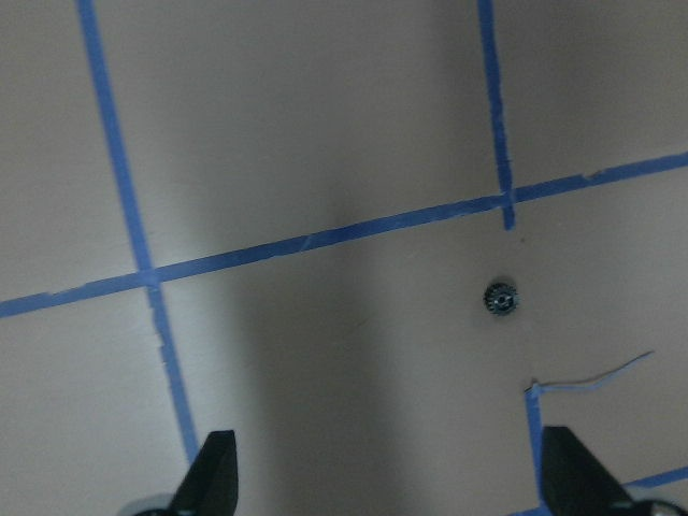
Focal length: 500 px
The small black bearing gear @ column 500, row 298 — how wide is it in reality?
2.6 cm
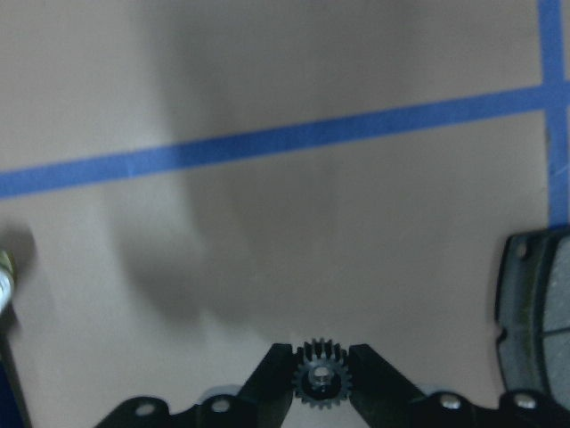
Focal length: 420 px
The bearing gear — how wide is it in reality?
1.8 cm
